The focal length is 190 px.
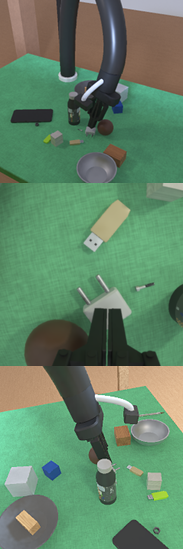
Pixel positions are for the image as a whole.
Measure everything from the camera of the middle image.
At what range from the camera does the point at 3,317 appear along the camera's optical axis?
0.17 meters

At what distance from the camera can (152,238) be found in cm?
15.9

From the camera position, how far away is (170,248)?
0.527 feet

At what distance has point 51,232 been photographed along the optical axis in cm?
15.4

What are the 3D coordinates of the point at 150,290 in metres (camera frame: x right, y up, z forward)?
(0.055, -0.015, 0.166)

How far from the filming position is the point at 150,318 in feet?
0.56

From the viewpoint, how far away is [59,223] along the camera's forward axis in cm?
15.4

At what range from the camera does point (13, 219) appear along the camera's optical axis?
0.15 meters

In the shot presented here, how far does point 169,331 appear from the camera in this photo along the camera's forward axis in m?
0.17

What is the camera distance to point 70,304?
0.17 metres
